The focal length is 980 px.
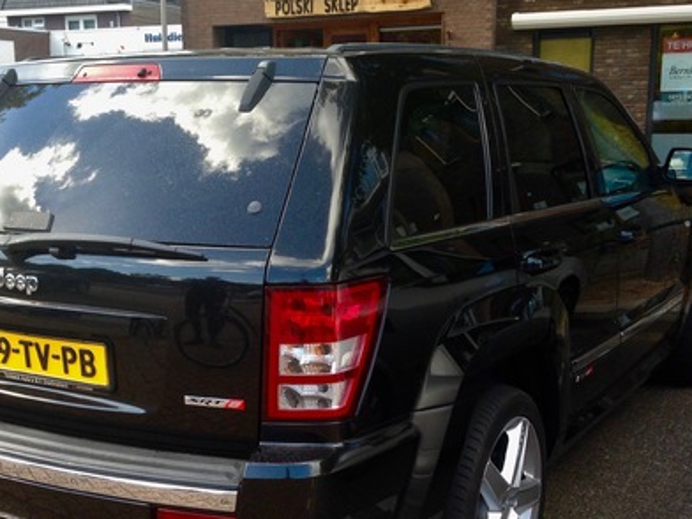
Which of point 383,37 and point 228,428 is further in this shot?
point 383,37

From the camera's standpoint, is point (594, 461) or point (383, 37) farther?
point (383, 37)

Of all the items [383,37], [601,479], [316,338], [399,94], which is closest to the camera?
[316,338]

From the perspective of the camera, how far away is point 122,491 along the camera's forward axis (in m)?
2.54

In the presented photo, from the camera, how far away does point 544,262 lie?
3498mm

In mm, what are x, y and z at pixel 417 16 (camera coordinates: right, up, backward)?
(1302, 4449, -18301)

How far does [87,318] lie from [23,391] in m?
0.36

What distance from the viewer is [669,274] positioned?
16.4ft

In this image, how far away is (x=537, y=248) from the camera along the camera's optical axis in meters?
3.48

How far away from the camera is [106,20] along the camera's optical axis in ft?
201

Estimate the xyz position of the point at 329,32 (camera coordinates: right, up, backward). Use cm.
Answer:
(-33, 439, -1924)

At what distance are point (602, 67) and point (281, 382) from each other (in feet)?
51.1

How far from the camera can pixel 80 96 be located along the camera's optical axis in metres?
3.04

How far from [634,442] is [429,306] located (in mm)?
2552

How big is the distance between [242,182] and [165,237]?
26 centimetres

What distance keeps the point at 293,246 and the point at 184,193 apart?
385mm

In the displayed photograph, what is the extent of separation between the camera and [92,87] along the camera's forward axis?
304 cm

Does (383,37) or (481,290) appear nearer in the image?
(481,290)

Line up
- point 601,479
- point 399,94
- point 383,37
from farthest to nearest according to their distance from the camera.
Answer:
1. point 383,37
2. point 601,479
3. point 399,94

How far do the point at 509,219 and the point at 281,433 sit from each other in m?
1.25

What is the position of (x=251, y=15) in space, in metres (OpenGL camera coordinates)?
(-1.86, 4.79, -19.38)

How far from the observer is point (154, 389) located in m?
2.61

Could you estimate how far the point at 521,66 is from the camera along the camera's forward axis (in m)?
3.89
